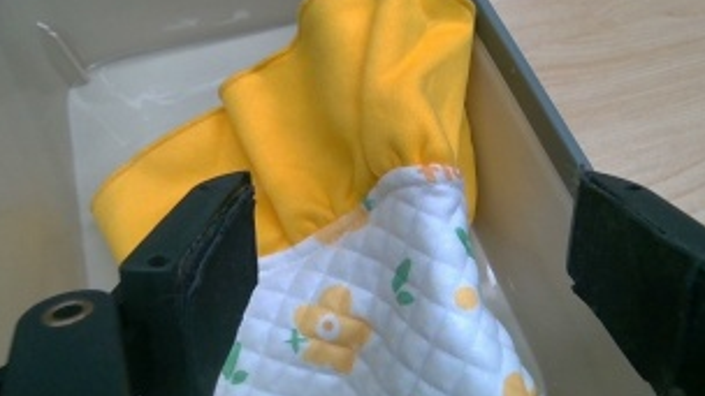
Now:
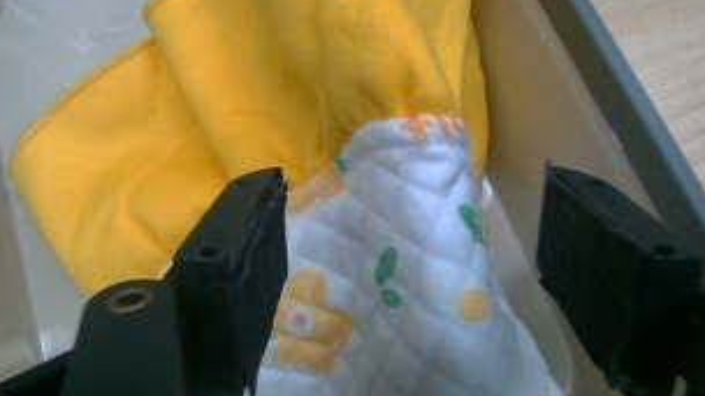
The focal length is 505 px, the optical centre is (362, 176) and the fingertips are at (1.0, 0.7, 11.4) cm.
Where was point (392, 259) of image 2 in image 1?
[406, 268]
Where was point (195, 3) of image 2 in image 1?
[260, 84]
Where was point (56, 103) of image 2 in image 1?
[140, 152]
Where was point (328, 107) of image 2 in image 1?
[363, 159]
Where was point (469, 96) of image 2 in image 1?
[463, 161]
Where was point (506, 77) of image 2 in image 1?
[491, 156]
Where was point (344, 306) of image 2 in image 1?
[364, 314]
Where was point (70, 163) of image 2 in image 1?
[145, 200]
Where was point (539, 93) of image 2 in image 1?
[515, 162]
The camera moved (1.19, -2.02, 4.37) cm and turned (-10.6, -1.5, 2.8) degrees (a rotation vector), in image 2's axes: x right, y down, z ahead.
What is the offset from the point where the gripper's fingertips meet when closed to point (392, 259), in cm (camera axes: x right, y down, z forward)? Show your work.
Same point in image 1: (406, 268)
Lens distortion: small
Corrected for the turn = (406, 268) rotated by (10.6, 1.5, -2.8) degrees = (421, 171)
Parallax in y = 171 - 259 = -88 px
Pixels from centre = 171 - 176 = -5 px
Depth = (focal length * move down - pixels from centre * move ahead) / parallax = (505 * (-2.02) - (-5) * 4.37) / (-88) = (-1020.1 - (-21.85)) / (-88) = -998.25 / (-88) = 11.3 cm
Right of the camera = (x - centre x) * depth / focal length = (392 - 362) * 11.3 / 505 = 0.7 cm
Down from the camera = (y - centre y) * depth / focal length = (259 - 176) * 11.3 / 505 = 1.9 cm
From the fingertips = (right, down, depth) - fingertips = (0.7, 1.9, 11.3) - (1.0, 0.7, 11.4) = (-0.3, 1.2, -0.1) cm
Between the fingers? maybe
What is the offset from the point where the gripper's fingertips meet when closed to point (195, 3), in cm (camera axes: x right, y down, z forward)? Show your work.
Same point in image 1: (260, 84)
Lens distortion: small
Corrected for the turn = (260, 84) rotated by (10.6, 1.5, -2.8) degrees = (262, -11)
Parallax in x = 262 - 195 = 67 px
Pixels from centre = 262 - 362 = -100 px
Depth = (focal length * move right - pixels from centre * move ahead) / parallax = (505 * 1.19 - (-100) * 4.37) / 67 = (600.95 - (-437)) / 67 = 1037.95 / 67 = 15.5 cm
Right of the camera = (x - centre x) * depth / focal length = (195 - 362) * 15.5 / 505 = -5.1 cm
Down from the camera = (y - centre y) * depth / focal length = (3 - 176) * 15.5 / 505 = -5.3 cm
From the fingertips = (right, down, depth) - fingertips = (-5.1, -5.3, 15.5) - (1.0, 0.7, 11.4) = (-6.1, -6.0, 4.1) cm
Between the fingers? no
